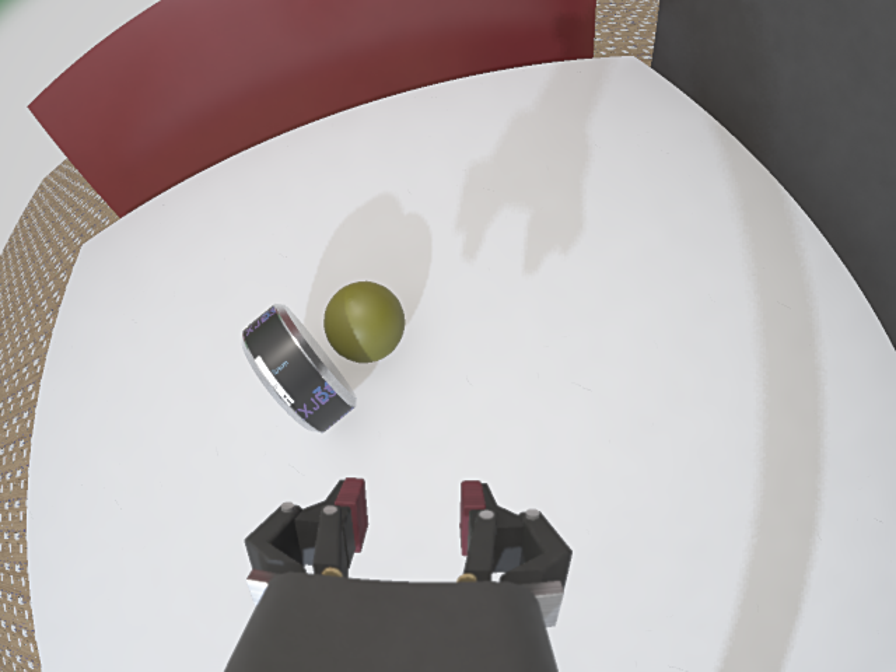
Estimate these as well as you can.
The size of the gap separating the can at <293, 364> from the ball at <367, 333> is 7 millimeters.
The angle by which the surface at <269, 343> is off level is 6°.
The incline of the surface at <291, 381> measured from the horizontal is 41°.
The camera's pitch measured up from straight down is 29°.
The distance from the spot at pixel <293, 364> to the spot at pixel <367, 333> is 56 millimeters.
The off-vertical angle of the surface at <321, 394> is 27°.
